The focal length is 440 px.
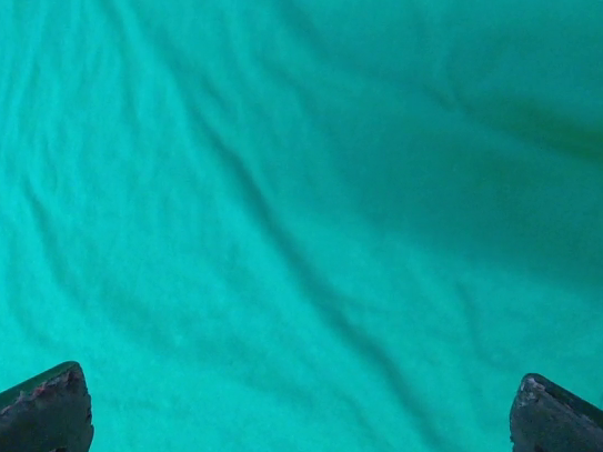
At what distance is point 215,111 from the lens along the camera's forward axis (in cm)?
22.6

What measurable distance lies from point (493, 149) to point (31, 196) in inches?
10.41

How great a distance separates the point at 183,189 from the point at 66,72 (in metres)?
0.114

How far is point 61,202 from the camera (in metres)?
0.261

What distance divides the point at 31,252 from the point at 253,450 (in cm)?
18.2

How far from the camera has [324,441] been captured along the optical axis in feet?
0.656

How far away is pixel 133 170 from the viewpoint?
24.2 centimetres

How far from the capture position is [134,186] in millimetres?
242

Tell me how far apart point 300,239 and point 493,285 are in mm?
87

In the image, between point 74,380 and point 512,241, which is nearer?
point 74,380

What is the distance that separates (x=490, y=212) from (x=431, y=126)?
0.045 meters

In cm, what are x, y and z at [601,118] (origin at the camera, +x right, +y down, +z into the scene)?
(11.4, -4.1, 16.6)

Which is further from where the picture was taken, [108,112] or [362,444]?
[108,112]

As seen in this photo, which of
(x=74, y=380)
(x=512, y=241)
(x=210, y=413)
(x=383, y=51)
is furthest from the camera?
(x=210, y=413)

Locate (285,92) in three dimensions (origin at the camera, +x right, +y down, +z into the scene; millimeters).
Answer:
(-8, -65, 213)

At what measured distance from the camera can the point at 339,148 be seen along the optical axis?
203mm

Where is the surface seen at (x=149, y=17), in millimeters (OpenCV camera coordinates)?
(-85, -116, 242)

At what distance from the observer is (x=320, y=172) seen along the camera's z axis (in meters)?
0.206

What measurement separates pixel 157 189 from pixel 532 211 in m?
0.183

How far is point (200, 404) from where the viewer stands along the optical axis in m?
0.223

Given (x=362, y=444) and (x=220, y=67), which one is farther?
(x=220, y=67)

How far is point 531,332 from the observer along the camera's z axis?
0.173 m

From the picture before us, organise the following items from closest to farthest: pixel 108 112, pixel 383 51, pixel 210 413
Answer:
1. pixel 383 51
2. pixel 210 413
3. pixel 108 112
